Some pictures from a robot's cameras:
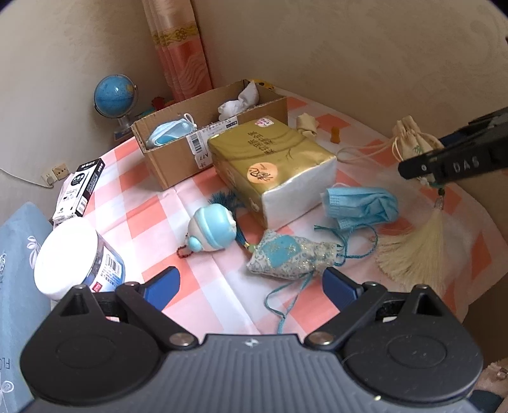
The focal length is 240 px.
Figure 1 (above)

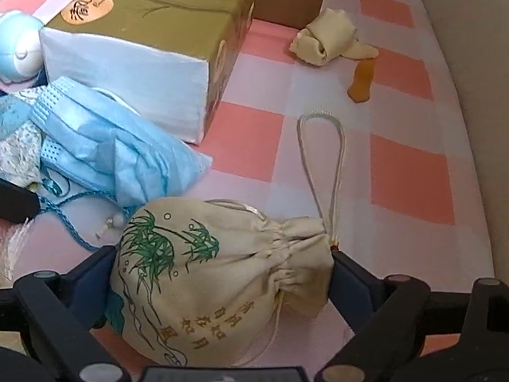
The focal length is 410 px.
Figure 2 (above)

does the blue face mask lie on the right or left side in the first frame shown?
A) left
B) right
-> B
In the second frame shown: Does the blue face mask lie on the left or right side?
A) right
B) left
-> B
